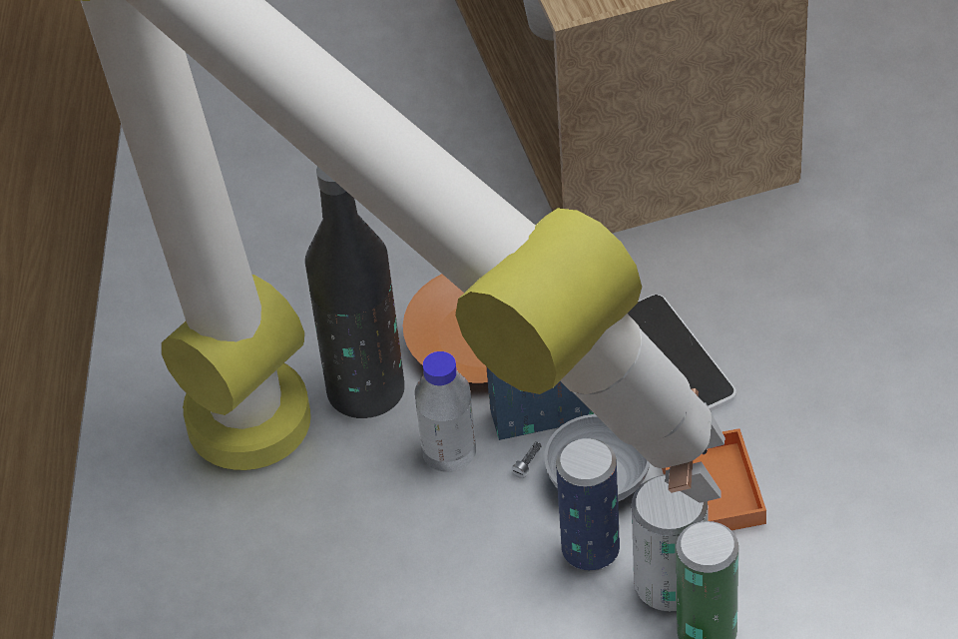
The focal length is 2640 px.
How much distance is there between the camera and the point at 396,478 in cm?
247.4

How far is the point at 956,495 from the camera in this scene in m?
2.42

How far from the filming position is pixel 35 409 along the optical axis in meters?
3.77

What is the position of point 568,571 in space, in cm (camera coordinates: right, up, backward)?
(8.1, -22.8, -239.2)

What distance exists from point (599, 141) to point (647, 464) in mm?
338

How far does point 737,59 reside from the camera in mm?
2536

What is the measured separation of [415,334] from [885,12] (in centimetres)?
67.1

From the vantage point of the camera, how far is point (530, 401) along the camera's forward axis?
2464 millimetres

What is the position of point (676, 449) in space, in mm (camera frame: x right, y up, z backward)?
(146, -96, -1958)

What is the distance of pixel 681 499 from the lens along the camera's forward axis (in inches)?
89.96

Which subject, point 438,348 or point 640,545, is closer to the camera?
point 640,545

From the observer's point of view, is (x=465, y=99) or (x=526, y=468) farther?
(x=465, y=99)

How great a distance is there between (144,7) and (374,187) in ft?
0.88

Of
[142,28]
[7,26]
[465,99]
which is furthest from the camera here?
[7,26]

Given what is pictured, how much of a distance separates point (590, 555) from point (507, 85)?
0.64m

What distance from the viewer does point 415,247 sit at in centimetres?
190.9

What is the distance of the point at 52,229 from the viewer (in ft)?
13.12
